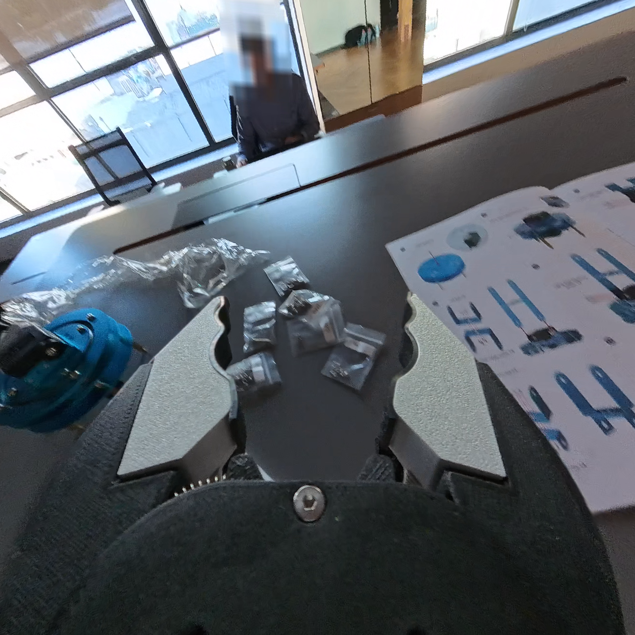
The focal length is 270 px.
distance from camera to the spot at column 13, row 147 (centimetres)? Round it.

About 277 centimetres.

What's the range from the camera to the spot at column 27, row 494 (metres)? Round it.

0.26 metres, roughly.

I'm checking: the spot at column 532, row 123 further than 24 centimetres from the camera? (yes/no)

yes

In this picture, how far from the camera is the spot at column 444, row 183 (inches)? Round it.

Around 15 inches.

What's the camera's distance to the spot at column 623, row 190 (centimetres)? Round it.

29 centimetres, roughly.

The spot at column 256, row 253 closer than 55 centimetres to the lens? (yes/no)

yes

